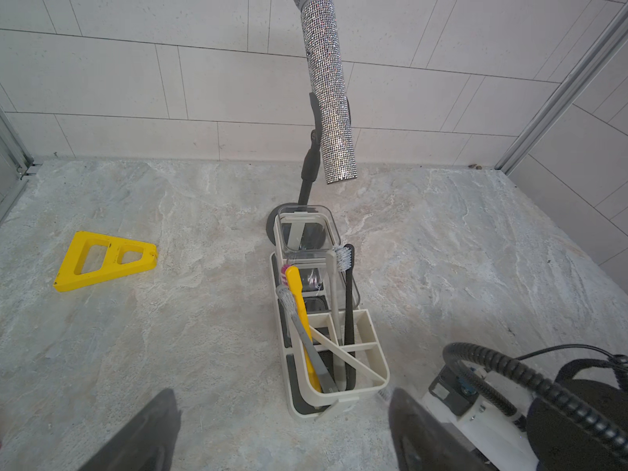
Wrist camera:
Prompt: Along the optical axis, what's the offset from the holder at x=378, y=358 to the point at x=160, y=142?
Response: ~0.282 m.

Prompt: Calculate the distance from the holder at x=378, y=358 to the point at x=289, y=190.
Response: ~0.368 m.

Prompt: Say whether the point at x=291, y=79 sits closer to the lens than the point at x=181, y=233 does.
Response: No.

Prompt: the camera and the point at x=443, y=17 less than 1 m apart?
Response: Yes.

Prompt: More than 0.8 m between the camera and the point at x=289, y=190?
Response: No.

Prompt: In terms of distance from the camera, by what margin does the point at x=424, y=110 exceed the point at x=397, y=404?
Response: ~0.552 m.

